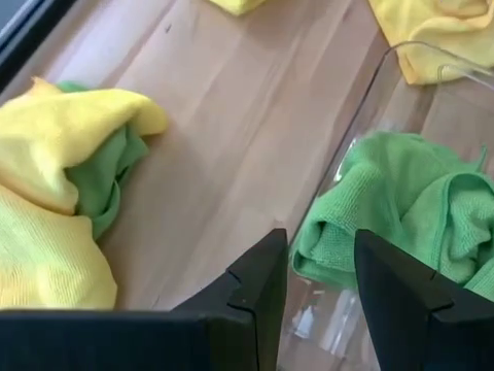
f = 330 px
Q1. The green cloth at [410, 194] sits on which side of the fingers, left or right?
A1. right

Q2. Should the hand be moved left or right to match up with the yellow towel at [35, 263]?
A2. left

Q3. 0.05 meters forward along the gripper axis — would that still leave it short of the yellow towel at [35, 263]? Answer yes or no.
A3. yes

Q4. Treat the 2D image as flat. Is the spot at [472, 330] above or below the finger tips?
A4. below

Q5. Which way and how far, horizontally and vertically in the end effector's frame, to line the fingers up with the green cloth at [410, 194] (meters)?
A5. 0.082 meters right, then 0.041 meters down

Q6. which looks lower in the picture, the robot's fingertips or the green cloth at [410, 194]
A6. the robot's fingertips

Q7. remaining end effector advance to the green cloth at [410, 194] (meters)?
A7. approximately 0.154 meters

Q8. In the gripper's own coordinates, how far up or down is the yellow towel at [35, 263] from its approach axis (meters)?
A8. 0.080 meters down

